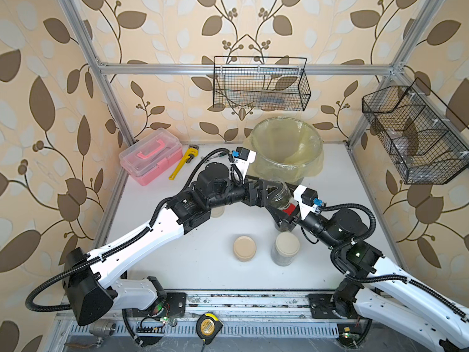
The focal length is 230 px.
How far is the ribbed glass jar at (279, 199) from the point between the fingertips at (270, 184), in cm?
5.9
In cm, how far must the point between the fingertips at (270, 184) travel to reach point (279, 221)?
10.4
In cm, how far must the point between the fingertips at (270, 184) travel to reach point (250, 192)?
10.9
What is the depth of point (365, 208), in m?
0.45
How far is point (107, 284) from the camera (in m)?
0.42
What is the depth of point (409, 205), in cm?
88.3
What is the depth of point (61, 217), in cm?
76.1
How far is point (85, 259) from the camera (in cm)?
41.8
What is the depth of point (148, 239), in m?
0.46
